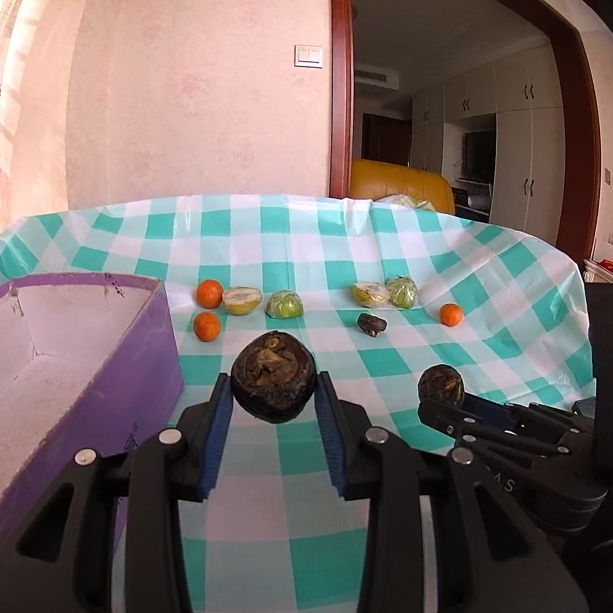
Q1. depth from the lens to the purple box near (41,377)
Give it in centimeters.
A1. 27.3 cm

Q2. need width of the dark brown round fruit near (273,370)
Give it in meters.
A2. 0.034 m

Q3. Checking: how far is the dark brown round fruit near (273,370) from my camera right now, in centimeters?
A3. 11.3 cm

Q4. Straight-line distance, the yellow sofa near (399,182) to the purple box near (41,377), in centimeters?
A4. 167.1 cm

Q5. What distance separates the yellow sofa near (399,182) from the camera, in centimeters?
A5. 137.8 cm

